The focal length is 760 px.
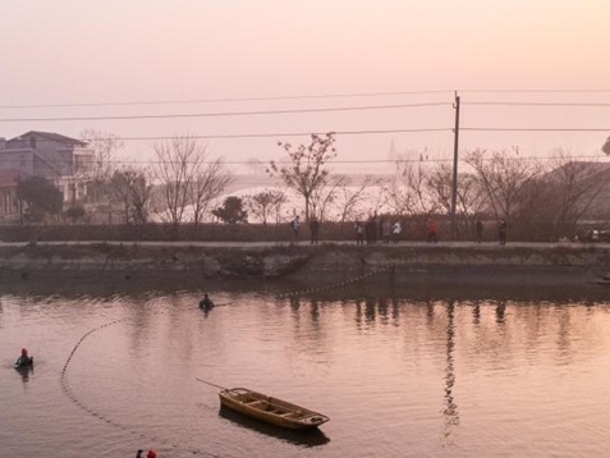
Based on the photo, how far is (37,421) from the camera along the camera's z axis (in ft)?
98.9

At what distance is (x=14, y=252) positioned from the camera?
7156cm

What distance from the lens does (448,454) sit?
25.4 meters

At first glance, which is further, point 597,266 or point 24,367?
point 597,266

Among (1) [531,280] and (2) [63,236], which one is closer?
(1) [531,280]

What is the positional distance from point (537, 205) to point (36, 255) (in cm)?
4734

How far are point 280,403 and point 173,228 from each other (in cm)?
5018

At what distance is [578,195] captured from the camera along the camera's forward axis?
237 feet

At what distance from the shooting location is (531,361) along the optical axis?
121 ft

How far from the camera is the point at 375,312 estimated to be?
164ft

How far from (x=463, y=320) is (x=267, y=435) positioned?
2218cm

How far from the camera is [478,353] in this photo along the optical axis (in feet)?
126

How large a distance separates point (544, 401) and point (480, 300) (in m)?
23.3

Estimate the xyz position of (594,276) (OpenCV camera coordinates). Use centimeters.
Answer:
(2342, 388, 6050)

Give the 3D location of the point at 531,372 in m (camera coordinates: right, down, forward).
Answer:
(10.58, 6.72, 34.84)

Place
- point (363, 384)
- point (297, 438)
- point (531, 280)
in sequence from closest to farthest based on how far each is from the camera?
point (297, 438) → point (363, 384) → point (531, 280)

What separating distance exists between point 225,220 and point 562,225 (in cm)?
3323

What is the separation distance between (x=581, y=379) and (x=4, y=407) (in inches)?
985

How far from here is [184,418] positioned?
30109 millimetres

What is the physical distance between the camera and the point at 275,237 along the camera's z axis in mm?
74943

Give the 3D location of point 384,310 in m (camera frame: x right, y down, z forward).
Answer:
(5.33, 5.46, 50.73)

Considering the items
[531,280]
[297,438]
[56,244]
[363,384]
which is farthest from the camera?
[56,244]

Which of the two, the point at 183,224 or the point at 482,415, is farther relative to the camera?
the point at 183,224
